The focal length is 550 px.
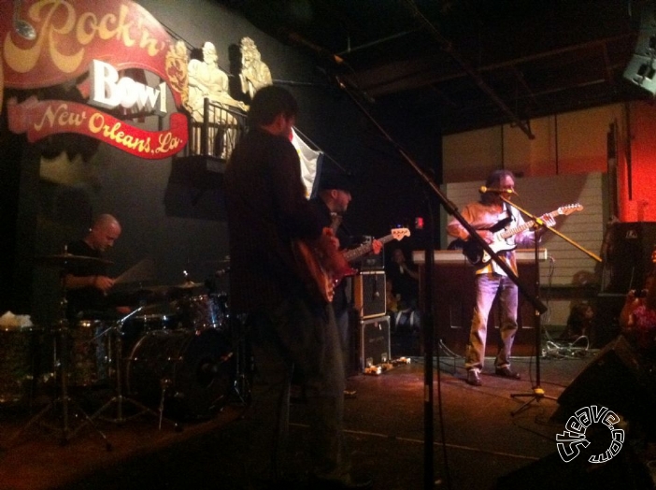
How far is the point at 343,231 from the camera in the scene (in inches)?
211

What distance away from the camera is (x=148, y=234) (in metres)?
5.80

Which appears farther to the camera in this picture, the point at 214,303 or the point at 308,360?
the point at 214,303

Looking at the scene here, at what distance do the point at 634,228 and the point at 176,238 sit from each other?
6.00 metres

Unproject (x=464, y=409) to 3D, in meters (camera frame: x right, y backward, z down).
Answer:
(1.08, -4.37, 1.30)

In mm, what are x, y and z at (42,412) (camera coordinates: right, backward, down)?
(-1949, -3768, 1145)

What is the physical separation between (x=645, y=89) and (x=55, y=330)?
5.56m

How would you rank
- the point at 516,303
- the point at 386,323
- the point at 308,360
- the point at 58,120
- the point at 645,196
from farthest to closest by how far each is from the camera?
the point at 645,196 → the point at 386,323 → the point at 516,303 → the point at 58,120 → the point at 308,360

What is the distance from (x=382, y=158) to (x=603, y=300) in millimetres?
4583

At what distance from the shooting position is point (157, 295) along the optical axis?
4070 millimetres

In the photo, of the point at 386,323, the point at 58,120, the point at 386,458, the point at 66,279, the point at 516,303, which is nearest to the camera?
the point at 386,458

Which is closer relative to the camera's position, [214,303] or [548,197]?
[214,303]

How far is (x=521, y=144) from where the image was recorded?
1077 cm

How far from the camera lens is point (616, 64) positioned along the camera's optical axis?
873 cm

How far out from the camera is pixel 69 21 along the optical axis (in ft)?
15.3

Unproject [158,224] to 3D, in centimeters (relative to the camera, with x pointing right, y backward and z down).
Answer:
(-182, -591, -22)

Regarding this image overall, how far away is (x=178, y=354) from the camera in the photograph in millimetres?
4000

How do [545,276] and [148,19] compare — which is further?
[545,276]

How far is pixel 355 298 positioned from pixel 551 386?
2.13m

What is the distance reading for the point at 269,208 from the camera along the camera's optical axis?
2.41m

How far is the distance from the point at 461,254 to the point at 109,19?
4.65 m

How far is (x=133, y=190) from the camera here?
5.68 m

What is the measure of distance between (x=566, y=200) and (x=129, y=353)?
839 cm
